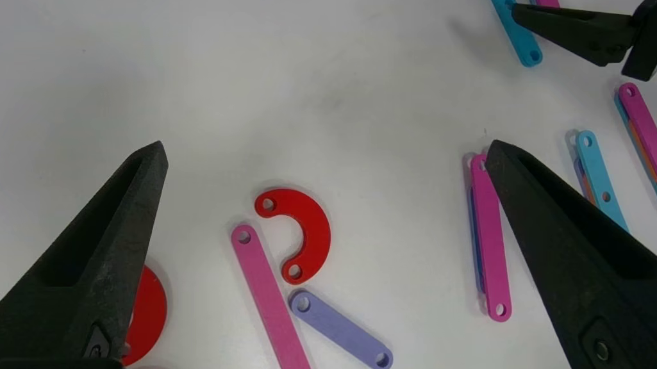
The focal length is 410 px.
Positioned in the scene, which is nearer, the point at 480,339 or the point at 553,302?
the point at 553,302

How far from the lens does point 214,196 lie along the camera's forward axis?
0.936 feet

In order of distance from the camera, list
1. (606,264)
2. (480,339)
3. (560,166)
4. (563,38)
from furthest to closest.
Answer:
1. (560,166)
2. (480,339)
3. (563,38)
4. (606,264)

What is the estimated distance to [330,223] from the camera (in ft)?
1.011

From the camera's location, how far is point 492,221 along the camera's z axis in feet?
1.105

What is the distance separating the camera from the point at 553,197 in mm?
105

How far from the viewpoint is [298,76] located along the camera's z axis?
0.313 m

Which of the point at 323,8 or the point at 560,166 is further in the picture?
the point at 560,166

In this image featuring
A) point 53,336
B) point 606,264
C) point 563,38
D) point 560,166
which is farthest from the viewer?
point 560,166

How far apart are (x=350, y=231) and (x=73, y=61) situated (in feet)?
0.754

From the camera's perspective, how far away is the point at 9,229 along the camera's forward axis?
246mm

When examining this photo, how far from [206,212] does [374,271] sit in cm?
13.1

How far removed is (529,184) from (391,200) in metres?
0.219

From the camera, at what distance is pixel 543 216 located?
101 mm

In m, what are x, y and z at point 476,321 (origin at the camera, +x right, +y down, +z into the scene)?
(0.115, 0.107, 0.335)

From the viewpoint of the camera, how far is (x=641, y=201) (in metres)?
0.398

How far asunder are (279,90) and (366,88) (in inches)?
2.79

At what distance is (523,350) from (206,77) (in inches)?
12.84

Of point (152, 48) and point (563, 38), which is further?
point (563, 38)

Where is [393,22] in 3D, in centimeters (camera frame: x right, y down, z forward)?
(5.4, -13.5, 34.4)

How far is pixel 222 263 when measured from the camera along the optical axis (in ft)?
0.924

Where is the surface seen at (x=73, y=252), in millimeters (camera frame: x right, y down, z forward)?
(-51, 14, 79)

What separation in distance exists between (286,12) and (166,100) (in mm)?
116
